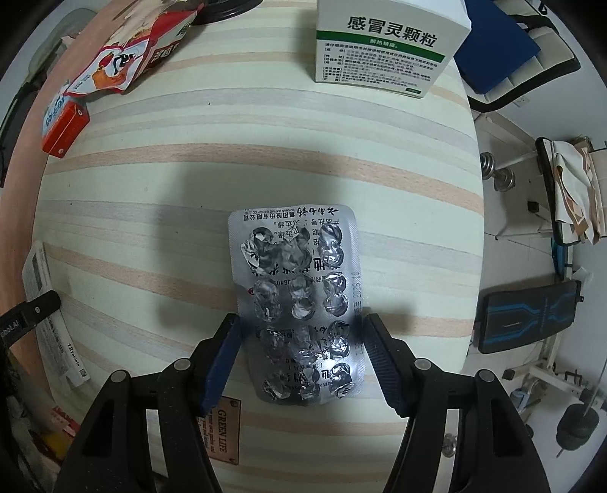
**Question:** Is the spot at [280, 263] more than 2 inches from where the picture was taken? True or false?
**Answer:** True

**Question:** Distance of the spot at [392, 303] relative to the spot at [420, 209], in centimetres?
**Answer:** 5.6

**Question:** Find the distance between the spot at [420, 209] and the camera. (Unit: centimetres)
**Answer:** 12.1

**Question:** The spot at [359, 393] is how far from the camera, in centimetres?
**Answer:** 12.3

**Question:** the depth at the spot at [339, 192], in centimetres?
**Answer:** 12.1

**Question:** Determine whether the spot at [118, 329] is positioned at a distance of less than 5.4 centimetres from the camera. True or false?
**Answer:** False

